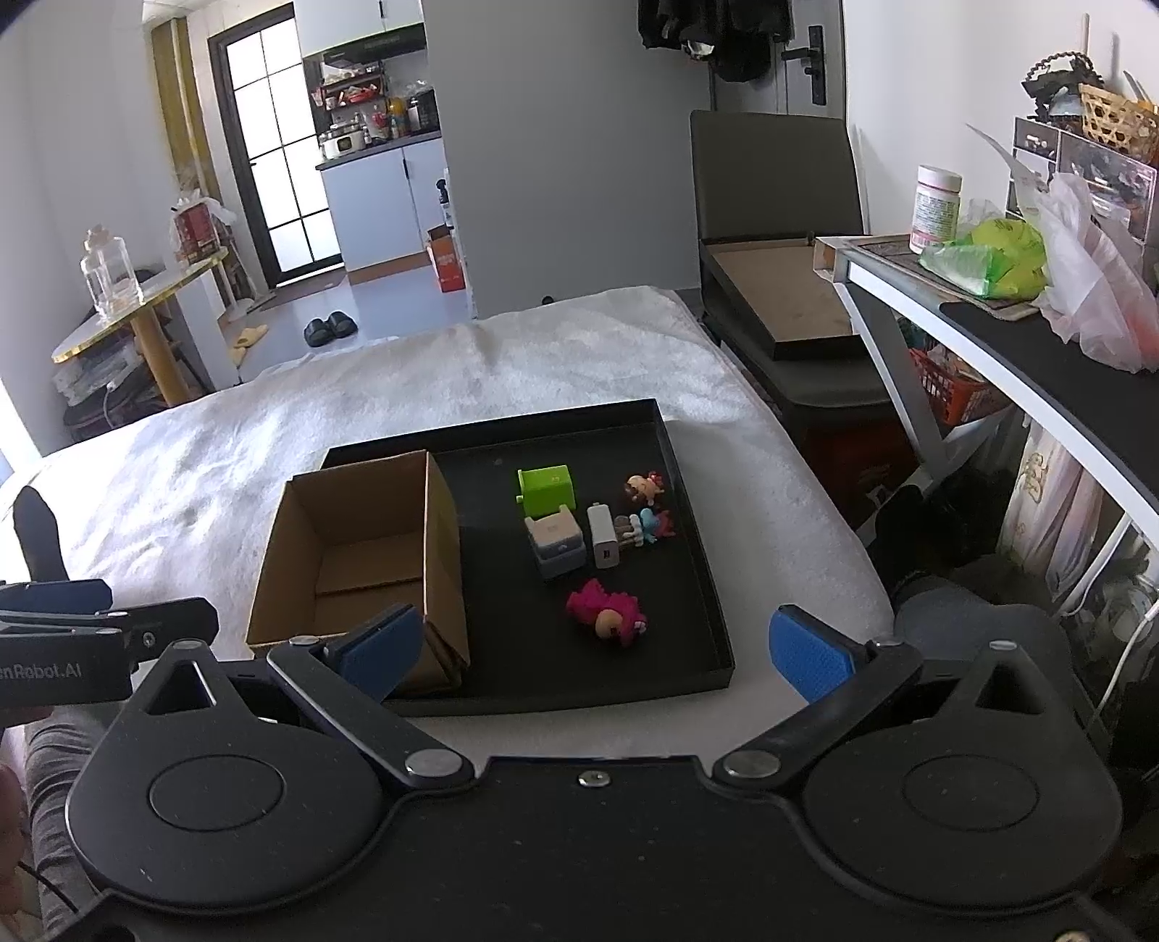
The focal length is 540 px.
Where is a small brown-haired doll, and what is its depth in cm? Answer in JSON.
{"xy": [643, 488], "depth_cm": 47.1}
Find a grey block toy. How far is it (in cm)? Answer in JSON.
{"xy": [556, 540], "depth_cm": 41.7}
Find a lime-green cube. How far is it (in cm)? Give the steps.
Position in the image: (547, 490)
Endpoints: (518, 496), (572, 486)
Span in the image = √((572 - 518)² + (496 - 486)²) = 55 px
Real span ≈ 4.7 cm
Distance = focal length × real span / span in the image = 540 × 4.7 / 55 = 46.1 cm
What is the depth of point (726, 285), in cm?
78.7
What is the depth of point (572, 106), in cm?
133.6
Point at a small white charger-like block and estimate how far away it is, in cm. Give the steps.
Position in the image: (603, 545)
Endpoints: (599, 504), (608, 568)
Span in the image = √((608 - 599)² + (568 - 504)²) = 65 px
Real span ≈ 5.4 cm
Distance = focal length × real span / span in the image = 540 × 5.4 / 65 = 44.9 cm
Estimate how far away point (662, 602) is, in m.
0.41
